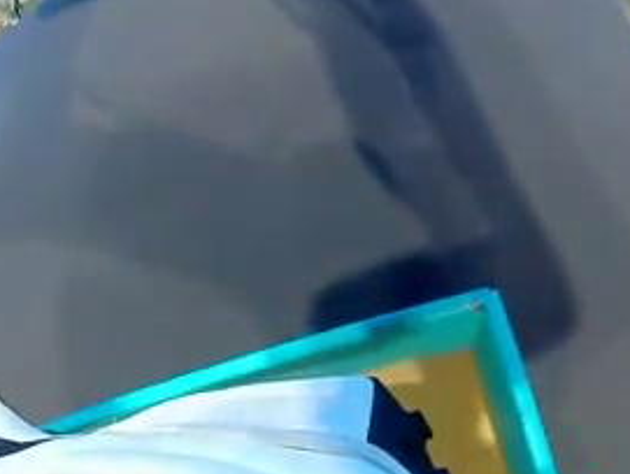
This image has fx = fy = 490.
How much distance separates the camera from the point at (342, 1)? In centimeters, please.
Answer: 45.4
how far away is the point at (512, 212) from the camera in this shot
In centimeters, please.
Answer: 34.8
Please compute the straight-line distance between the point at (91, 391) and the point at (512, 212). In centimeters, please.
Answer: 39.1
